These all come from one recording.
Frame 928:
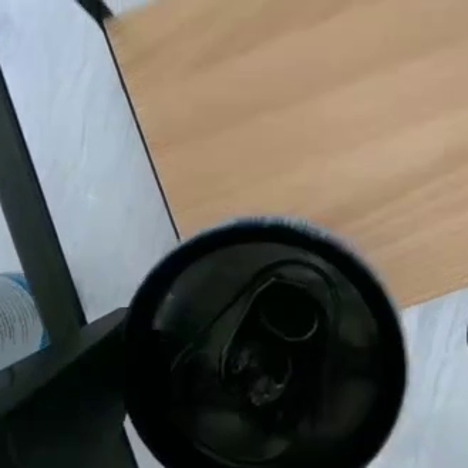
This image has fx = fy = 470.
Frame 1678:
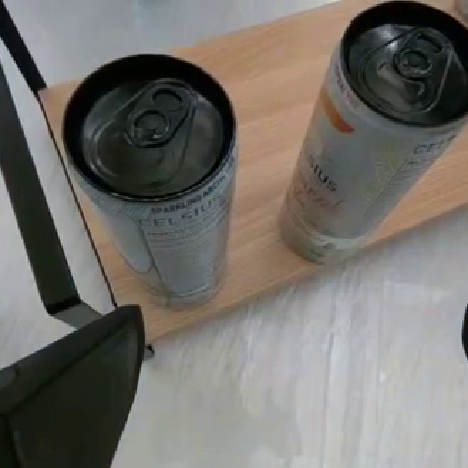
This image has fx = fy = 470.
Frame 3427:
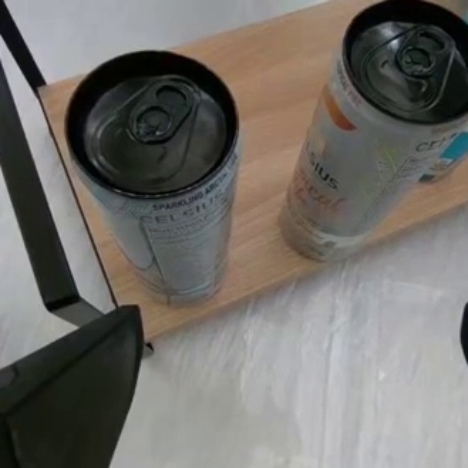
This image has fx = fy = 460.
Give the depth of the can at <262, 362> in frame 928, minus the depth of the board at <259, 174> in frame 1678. -22.8 cm
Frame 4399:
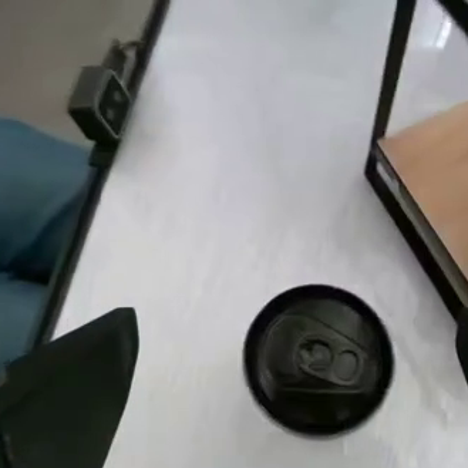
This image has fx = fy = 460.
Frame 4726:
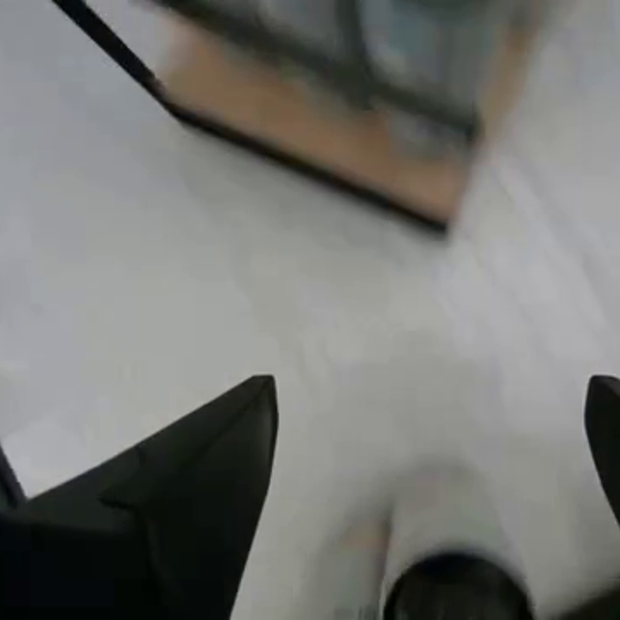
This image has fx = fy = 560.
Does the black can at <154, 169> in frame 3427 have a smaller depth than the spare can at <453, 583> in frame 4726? yes
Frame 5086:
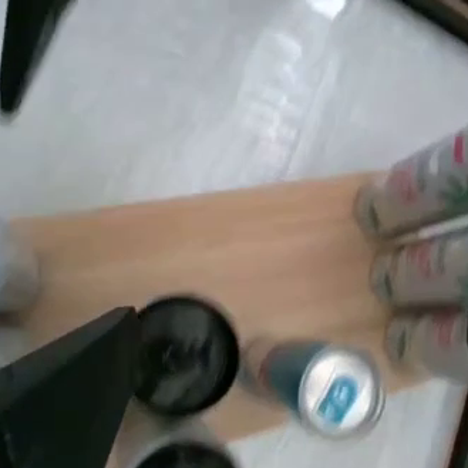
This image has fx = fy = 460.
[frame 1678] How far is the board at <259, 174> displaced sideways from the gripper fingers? left: 1.1 cm
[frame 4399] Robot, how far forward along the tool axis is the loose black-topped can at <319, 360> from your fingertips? 4.7 cm
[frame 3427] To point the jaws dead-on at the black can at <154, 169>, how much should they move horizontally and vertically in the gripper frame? left: 4.3 cm, then up: 3.1 cm
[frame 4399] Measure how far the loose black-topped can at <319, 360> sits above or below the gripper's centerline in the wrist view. down: 3.7 cm
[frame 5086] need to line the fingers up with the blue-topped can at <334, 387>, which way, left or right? right
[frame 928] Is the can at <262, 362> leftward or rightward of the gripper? left
